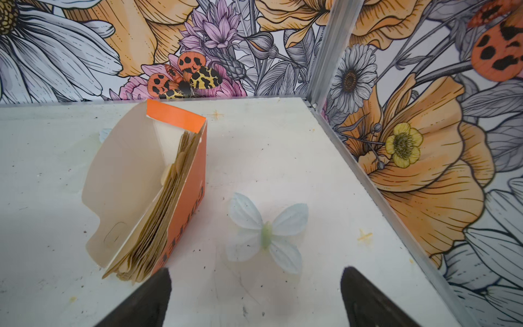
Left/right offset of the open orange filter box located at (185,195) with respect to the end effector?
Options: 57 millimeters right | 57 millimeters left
57 millimeters left
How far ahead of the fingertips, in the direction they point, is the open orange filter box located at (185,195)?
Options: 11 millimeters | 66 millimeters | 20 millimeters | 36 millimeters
66 millimeters
